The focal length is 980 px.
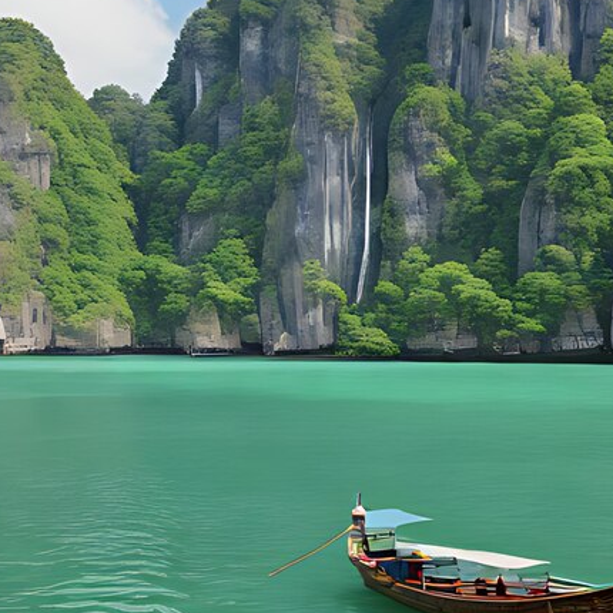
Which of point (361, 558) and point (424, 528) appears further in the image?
point (424, 528)

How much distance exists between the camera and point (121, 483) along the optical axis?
22226 mm

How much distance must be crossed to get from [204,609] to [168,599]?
2.24 ft

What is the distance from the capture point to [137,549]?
15.8 metres

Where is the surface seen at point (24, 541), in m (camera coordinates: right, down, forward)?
(-4.77, 3.98, 16.54)

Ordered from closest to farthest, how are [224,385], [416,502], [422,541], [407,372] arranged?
[422,541]
[416,502]
[224,385]
[407,372]

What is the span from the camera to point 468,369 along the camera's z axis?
74.5 m

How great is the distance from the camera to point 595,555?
15.1 m

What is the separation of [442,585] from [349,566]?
3010 mm

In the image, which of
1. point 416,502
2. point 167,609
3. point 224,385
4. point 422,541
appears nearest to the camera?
point 167,609

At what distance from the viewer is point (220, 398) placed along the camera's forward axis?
1844 inches

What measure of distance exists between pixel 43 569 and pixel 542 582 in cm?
746

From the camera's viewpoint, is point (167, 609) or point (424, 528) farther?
point (424, 528)

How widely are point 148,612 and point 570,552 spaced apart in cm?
677

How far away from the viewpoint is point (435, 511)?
18675 mm

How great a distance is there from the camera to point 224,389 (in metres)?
53.1

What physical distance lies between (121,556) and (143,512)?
3.44 meters

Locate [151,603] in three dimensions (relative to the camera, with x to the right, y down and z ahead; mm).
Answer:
(-2051, 3940, 12877)

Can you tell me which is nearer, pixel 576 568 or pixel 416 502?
pixel 576 568

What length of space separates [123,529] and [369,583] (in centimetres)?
577

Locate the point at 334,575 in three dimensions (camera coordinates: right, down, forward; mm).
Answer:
(414, 4006, 14475)

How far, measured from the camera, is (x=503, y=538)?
53.2 feet

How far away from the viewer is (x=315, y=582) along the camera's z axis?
14018mm
